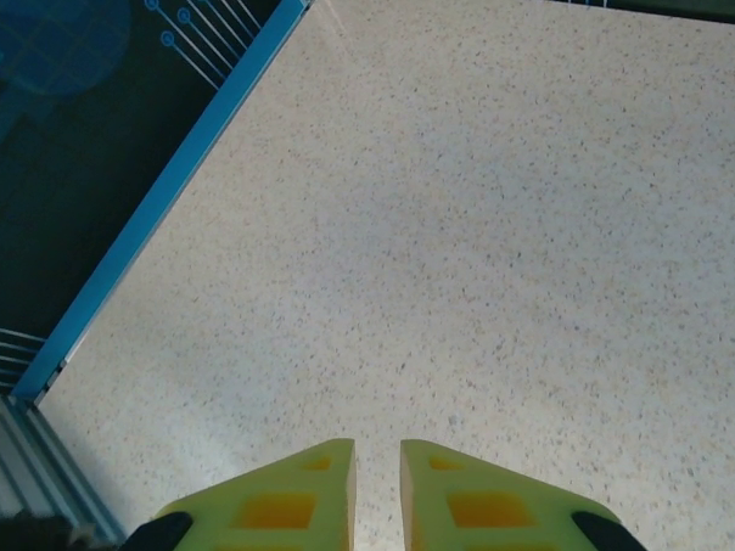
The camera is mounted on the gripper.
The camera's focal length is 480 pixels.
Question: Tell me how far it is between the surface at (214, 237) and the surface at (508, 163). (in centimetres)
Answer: about 34.7 centimetres

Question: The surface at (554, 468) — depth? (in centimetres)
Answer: about 34.9 centimetres

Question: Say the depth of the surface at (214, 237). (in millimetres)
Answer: about 577 millimetres

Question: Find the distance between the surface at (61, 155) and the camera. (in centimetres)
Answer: about 57.6 centimetres

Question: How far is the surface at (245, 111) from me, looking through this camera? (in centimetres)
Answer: about 63.9 centimetres

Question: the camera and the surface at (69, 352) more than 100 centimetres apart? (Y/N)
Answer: N

